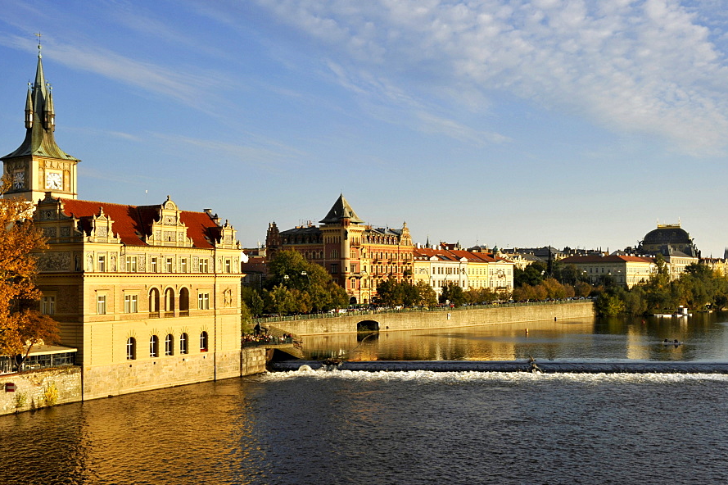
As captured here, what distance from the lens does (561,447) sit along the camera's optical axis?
4006cm

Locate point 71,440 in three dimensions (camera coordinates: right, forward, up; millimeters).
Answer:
(-14437, 40588, -9767)

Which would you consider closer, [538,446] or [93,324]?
[538,446]

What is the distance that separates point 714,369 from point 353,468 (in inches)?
1446

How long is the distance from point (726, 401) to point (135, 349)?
3727 cm

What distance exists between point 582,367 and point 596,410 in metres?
15.0

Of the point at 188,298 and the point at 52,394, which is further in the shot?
the point at 188,298

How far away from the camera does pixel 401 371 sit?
6316 centimetres

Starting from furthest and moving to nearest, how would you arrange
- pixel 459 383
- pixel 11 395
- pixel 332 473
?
pixel 459 383, pixel 11 395, pixel 332 473

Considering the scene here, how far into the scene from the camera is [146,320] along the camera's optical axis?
54.4 m

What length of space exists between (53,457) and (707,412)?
3547cm

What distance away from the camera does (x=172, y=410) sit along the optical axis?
48.5 m

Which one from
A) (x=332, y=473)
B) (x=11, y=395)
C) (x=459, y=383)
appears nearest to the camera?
(x=332, y=473)

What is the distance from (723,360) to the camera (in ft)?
252

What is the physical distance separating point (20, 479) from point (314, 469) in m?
12.4

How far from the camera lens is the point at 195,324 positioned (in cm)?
5838

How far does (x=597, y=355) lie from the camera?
80229 millimetres

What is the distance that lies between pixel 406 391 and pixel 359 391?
125 inches

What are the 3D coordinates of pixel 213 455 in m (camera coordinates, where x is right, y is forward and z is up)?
(-7.10, 38.81, -10.01)

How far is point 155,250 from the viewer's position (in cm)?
5612

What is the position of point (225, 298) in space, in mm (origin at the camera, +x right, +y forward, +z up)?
(-10356, 61834, -4199)

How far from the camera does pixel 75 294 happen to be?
167ft

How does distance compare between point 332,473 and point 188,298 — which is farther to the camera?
point 188,298
